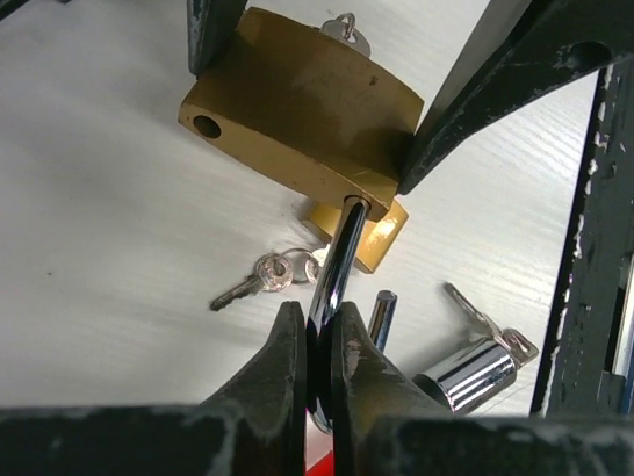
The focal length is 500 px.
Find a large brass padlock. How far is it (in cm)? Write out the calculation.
Position in the image: (295, 105)
Opposite edges: (216, 62), (394, 158)
Size in the image = √((394 − 216)² + (158 − 62)²) = 202 px
Physical size ≈ 5.8 cm
Depth = focal length × physical size / size in the image = 500 × 5.8 / 202 = 14.4 cm
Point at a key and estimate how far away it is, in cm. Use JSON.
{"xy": [272, 276], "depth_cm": 19.7}
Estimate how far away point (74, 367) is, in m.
0.17
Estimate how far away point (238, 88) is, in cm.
14.0
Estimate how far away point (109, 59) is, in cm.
17.6
